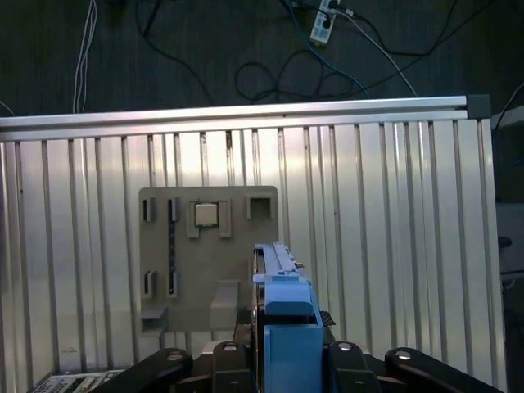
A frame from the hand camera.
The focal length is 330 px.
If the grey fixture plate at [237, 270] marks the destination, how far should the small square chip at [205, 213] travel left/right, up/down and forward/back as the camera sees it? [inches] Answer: right: 1.8 / down: 3.4 / forward: 0.5
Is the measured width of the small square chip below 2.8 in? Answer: yes
